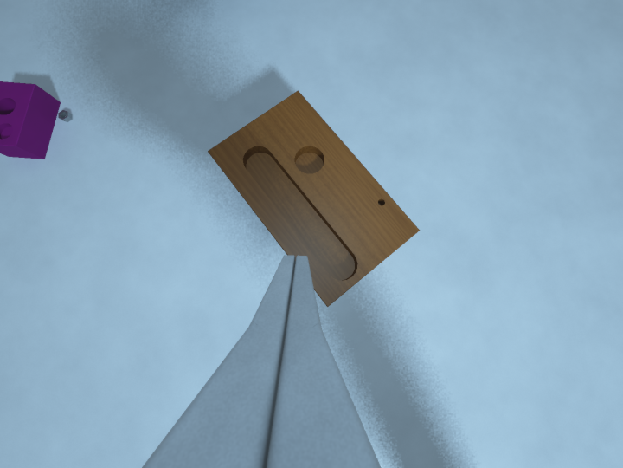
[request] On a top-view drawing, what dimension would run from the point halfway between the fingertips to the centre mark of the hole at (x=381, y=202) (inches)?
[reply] 3.1
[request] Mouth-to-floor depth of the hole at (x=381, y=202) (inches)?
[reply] 0.4
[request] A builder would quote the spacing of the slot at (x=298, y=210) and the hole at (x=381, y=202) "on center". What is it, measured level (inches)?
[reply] 2.4
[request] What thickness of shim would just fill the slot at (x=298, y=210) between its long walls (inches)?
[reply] 0.9
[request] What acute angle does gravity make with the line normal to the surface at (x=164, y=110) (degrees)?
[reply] 0
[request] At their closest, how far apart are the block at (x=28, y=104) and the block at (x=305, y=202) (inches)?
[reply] 7.5
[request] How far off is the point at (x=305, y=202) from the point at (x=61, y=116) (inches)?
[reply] 11.0
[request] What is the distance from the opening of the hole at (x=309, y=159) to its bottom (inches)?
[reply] 0.4
